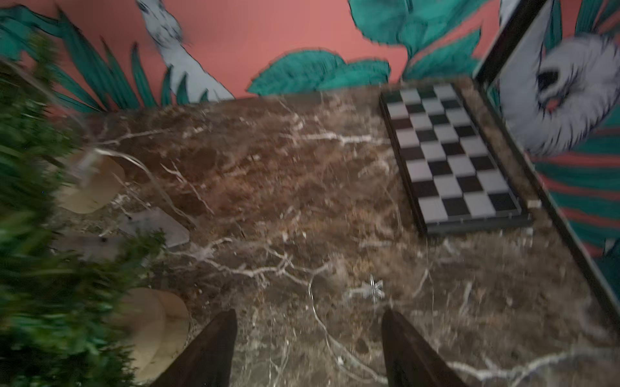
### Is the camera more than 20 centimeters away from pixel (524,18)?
yes

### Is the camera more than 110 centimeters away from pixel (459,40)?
no

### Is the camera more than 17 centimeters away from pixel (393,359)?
no

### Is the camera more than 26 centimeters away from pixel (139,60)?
yes

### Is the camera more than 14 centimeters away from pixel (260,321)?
yes

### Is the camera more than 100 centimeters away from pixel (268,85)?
no

